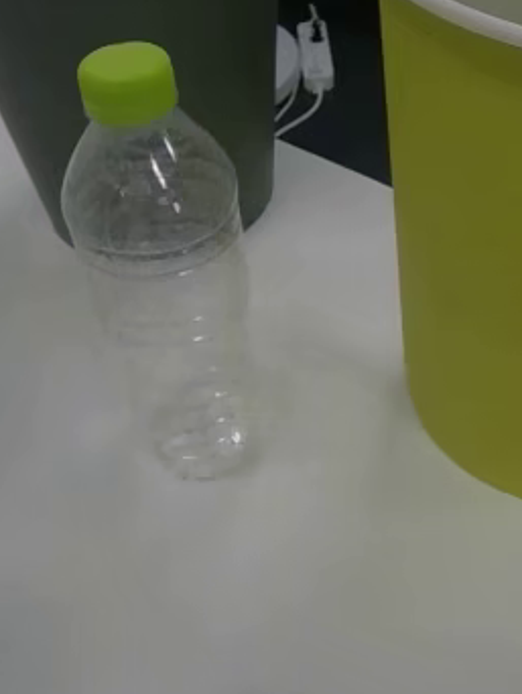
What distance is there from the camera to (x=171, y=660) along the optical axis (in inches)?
13.11

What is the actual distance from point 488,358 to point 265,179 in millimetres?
253

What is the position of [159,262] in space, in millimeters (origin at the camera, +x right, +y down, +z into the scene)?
(-36, -30, 285)

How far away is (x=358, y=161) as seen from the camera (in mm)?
1840

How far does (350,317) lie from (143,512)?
164 millimetres

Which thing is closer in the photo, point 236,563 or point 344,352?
point 236,563

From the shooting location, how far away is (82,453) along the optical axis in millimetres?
412

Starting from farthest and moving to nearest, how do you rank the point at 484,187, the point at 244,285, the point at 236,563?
the point at 236,563
the point at 244,285
the point at 484,187

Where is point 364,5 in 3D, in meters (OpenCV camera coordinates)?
(0.305, -1.009, 2.370)

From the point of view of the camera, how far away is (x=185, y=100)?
425 mm

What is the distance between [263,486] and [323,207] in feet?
0.725

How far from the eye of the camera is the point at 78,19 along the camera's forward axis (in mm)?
379

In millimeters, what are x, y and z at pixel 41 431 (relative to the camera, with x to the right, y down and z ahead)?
(-116, 45, 425)

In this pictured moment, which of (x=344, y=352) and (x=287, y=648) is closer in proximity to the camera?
(x=287, y=648)

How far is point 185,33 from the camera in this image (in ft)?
1.307

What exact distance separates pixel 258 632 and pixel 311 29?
6.969 ft

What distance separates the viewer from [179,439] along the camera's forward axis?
0.371 meters

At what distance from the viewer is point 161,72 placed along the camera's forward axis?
260mm

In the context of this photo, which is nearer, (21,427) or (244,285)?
(244,285)

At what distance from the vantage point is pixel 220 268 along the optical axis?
30.2cm

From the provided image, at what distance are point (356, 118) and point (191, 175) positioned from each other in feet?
5.831

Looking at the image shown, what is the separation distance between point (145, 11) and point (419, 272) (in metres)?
0.184

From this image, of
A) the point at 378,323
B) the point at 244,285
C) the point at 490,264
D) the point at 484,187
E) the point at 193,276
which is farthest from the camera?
the point at 378,323
